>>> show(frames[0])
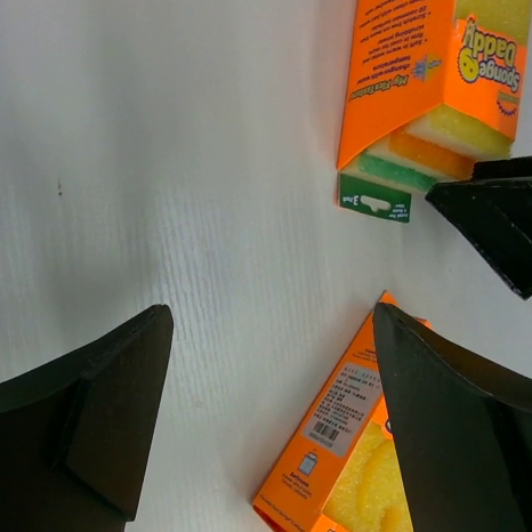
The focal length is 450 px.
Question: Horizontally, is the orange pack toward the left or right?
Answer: right

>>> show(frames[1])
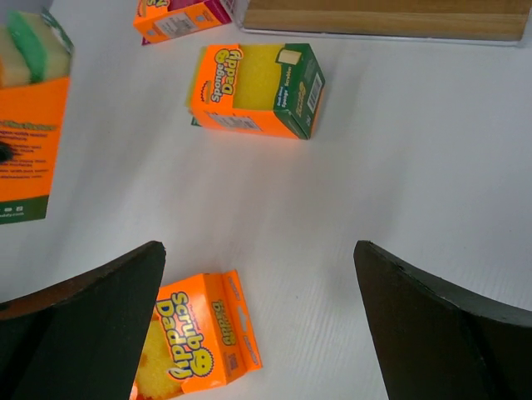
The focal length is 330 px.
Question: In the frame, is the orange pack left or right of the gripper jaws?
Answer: left

